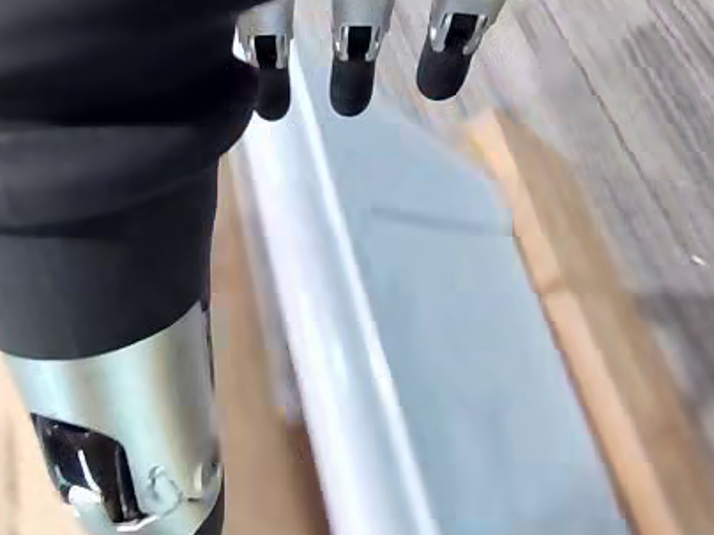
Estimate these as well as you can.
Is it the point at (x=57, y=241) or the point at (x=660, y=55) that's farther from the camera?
The point at (x=660, y=55) is the farther one.
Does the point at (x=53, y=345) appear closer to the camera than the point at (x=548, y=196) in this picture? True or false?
True.
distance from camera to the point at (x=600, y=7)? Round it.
Estimated at 24 in.
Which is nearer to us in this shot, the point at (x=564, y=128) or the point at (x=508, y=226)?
The point at (x=508, y=226) is nearer the lens.
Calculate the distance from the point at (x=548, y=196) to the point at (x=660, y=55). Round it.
Close to 7 in.
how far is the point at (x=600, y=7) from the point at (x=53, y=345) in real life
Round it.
It's about 27 in.
